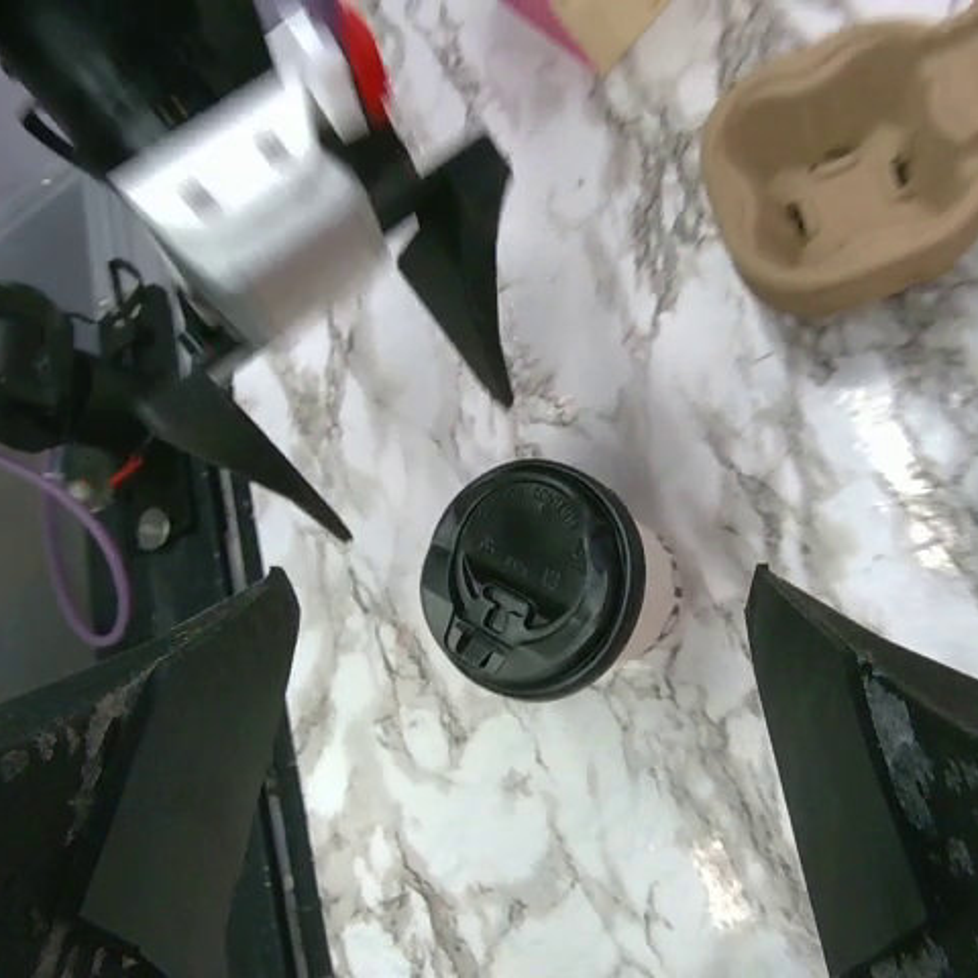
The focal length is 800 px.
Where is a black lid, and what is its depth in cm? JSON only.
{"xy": [534, 569], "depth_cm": 29.1}
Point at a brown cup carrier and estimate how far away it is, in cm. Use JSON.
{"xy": [868, 151], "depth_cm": 35.7}
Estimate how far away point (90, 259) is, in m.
0.650
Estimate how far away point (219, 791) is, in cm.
11.5
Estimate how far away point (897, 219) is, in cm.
34.6
